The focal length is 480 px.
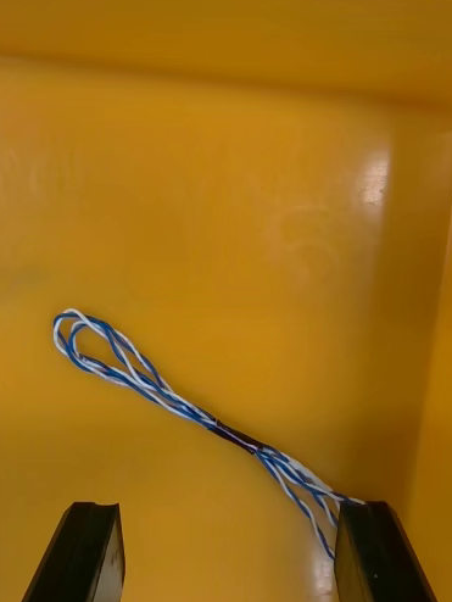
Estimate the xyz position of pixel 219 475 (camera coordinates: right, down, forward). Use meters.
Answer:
(-0.002, 0.059, 0.165)

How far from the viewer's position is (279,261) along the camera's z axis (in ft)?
0.51

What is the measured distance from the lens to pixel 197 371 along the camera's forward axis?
6.21 inches

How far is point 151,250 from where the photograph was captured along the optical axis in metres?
0.15

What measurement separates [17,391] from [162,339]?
48mm

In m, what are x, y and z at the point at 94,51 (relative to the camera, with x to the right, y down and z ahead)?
(-0.036, -0.068, 0.127)

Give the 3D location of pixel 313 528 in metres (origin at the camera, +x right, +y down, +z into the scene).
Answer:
(0.031, 0.081, 0.174)

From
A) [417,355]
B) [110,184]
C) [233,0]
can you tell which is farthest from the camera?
[417,355]

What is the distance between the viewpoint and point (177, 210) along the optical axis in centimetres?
14.8

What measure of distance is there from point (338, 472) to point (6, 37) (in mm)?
168

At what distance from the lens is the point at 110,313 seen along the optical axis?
151 millimetres

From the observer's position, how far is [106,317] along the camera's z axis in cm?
15.1

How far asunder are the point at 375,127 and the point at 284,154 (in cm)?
3.1

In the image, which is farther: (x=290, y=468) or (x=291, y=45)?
(x=290, y=468)

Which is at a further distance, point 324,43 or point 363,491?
point 363,491

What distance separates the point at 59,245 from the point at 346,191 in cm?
9.2

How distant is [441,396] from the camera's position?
0.528ft

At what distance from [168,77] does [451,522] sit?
0.536ft

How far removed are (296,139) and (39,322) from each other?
9.8 centimetres

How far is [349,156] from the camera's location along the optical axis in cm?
15.1

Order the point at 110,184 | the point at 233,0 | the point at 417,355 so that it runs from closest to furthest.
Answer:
the point at 233,0, the point at 110,184, the point at 417,355

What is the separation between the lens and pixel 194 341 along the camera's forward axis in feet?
0.51

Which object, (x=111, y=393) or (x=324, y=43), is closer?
(x=324, y=43)
